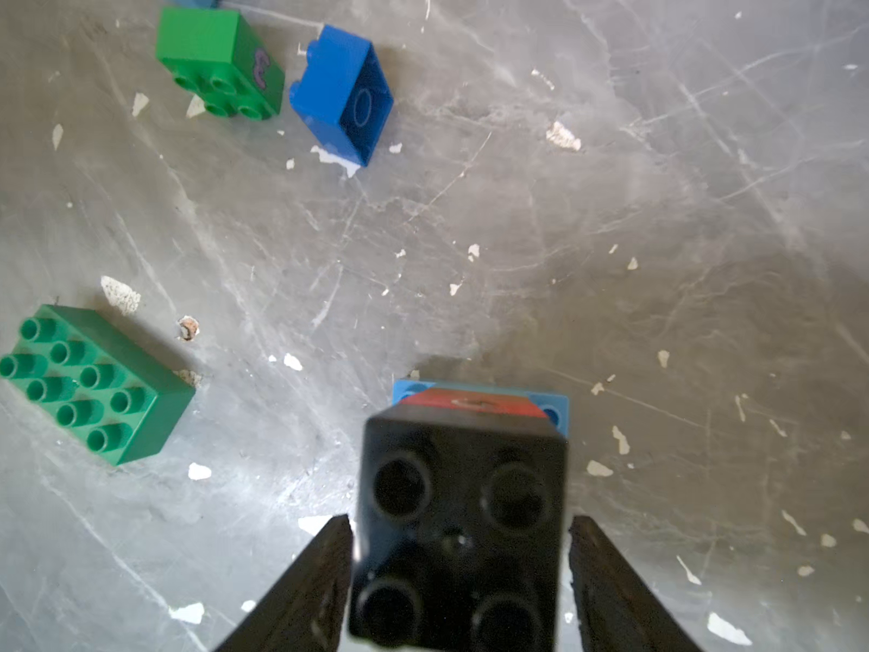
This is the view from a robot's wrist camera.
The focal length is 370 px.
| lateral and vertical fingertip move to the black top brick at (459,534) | Right by 0 centimetres, then up by 2 centimetres. |
